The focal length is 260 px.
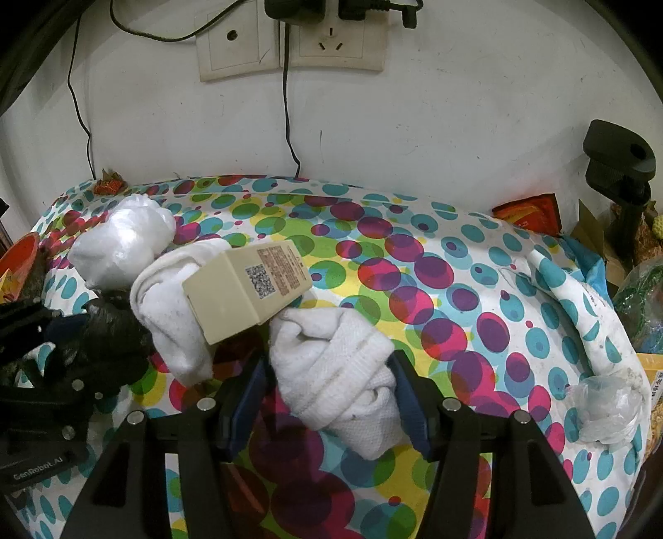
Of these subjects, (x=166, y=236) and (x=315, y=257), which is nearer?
(x=166, y=236)

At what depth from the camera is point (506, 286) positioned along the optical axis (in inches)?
6.20

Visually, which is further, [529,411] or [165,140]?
[165,140]

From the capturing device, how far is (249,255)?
3.70 inches

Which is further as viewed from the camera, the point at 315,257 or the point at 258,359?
the point at 315,257

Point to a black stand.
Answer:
[622,173]

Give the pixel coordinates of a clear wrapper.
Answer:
(601, 406)

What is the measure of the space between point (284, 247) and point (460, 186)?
19.0 cm

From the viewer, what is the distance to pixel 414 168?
8.24 inches

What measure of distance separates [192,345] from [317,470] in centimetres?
7.7

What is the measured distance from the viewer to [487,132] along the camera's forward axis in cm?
15.9

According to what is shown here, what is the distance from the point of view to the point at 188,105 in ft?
0.614

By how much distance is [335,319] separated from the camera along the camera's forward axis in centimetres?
10.9

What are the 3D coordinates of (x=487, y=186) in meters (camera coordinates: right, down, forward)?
(0.157, -0.097, 0.199)

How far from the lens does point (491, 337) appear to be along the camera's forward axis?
0.432 ft

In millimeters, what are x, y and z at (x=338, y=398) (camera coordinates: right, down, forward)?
(4, 42, 88)

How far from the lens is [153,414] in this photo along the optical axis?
101 millimetres

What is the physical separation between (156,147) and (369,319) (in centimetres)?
31.8

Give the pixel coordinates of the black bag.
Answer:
(111, 332)

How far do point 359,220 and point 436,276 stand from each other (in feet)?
0.251
